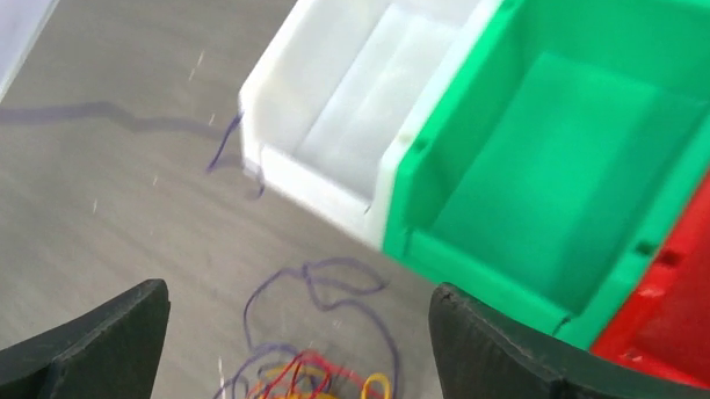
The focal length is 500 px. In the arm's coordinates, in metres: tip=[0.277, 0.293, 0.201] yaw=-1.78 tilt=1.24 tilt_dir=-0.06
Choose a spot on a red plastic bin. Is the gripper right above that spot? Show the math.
Red plastic bin: pixel (705, 327)
Going straight down, the gripper lands at: (419, 351)
Gap right in the picture ~ 0.150 m
Gap up in the picture ~ 0.005 m
Picture right, in the arm's axes = (cos(yaw), sin(yaw)) = (cos(-1.78), sin(-1.78)) = (-0.208, -0.978)
Picture up, in the arm's axes = (-sin(yaw), cos(yaw)) = (0.978, -0.208)
Move = gap right * picture right + gap up * picture up = 0.150 * (-0.208, -0.978) + 0.005 * (0.978, -0.208) = (-0.026, -0.148) m
Goal = tip + move = (0.277, 0.293) + (-0.026, -0.148) = (0.251, 0.145) m
Length of the move = sqrt((-0.026)**2 + (-0.148)**2) = 0.150 m
Lined up (within 0.02 m)? 0.150 >= 0.02, so no
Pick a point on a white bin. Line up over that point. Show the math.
White bin: pixel (349, 78)
Going straight down, the gripper lands at: (419, 351)
Gap right in the picture ~ -0.035 m
Gap up in the picture ~ 0.203 m
Picture right, in the arm's axes = (cos(yaw), sin(yaw)) = (cos(-1.78), sin(-1.78)) = (-0.208, -0.978)
Picture up, in the arm's axes = (-sin(yaw), cos(yaw)) = (0.978, -0.208)
Move = gap right * picture right + gap up * picture up = -0.035 * (-0.208, -0.978) + 0.203 * (0.978, -0.208) = (0.206, -0.008) m
Goal = tip + move = (0.277, 0.293) + (0.206, -0.008) = (0.483, 0.285) m
Length of the move = sqrt(0.206**2 + (-0.008)**2) = 0.206 m
Lined up already (within 0.02 m)? 0.206 >= 0.02, so no
